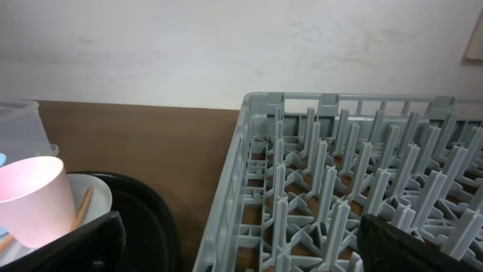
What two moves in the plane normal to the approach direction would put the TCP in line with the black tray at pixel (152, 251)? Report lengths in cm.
Aligning the claw with the black tray at pixel (152, 251) in the gripper's own frame takes 10.1 centimeters left and 16.6 centimeters down.
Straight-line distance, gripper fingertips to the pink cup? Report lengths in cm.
Measured from the fingertips, the pink cup is 27.2 centimeters away.
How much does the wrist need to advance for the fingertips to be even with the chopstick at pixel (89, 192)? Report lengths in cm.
Projected onto the approach axis, the distance from the fingertips to the chopstick at pixel (89, 192) comes to 20.6 centimeters.
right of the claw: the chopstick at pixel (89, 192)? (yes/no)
no
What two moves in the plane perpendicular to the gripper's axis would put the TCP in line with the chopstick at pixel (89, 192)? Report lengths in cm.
The in-plane displacement from the gripper axis to the chopstick at pixel (89, 192) amounts to 21.4 centimeters left and 14.5 centimeters down.
